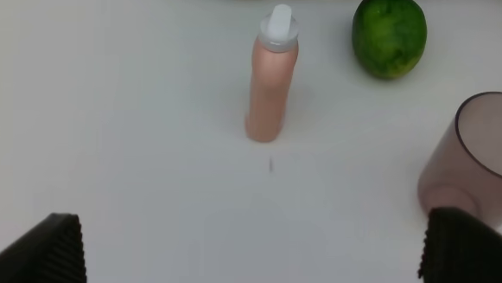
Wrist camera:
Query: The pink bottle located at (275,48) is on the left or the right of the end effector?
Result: Right.
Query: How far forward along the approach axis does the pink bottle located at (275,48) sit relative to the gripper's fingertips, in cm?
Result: 23.5 cm.
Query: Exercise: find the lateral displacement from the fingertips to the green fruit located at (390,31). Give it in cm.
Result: Right 12.6 cm.
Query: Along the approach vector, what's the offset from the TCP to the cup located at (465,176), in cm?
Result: 18.4 cm.
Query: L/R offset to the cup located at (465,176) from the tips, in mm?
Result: Right 140 mm.
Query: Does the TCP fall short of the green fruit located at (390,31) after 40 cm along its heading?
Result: No.
